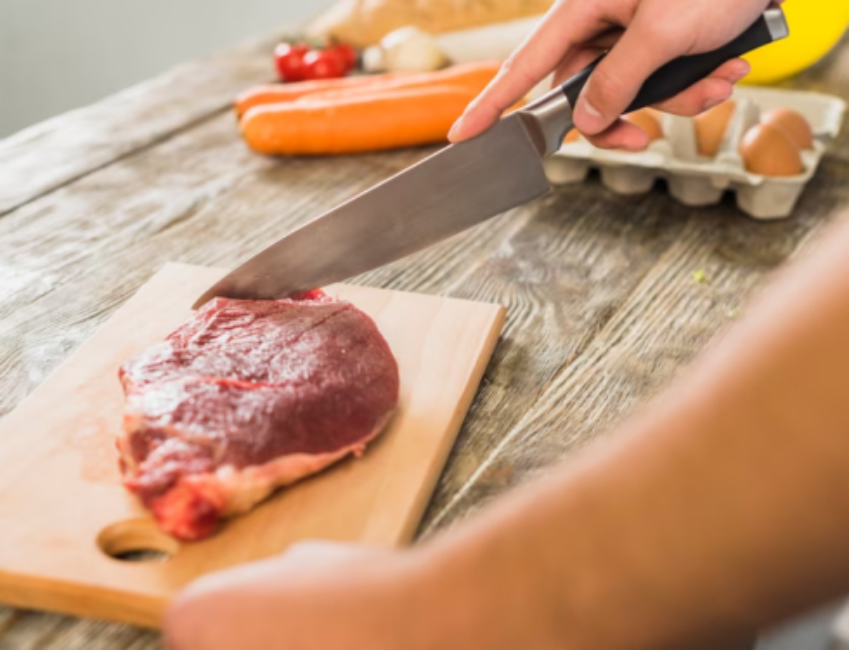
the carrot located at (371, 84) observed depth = 42 inches
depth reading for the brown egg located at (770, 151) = 35 inches
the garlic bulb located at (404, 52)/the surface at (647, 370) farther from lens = the garlic bulb located at (404, 52)
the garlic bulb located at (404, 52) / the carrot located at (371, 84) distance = 3 inches
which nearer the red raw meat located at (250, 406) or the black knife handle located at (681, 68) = the red raw meat
